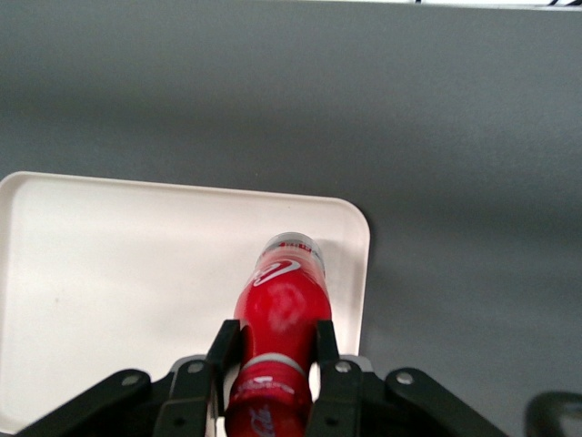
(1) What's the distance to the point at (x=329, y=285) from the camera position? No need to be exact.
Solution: 13 inches or so.
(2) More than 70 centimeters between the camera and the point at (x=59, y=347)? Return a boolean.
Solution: False
